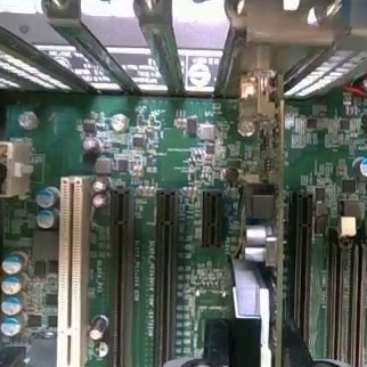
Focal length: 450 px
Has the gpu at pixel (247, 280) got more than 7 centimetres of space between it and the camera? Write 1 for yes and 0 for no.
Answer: 1
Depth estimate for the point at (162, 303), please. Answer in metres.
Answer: 0.211 metres
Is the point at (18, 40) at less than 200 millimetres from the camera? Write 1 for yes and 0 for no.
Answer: 1
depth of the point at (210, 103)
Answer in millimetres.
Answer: 207 millimetres
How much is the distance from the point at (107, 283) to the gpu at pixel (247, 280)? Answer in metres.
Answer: 0.092 metres
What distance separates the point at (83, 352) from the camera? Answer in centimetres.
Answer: 20.7 centimetres
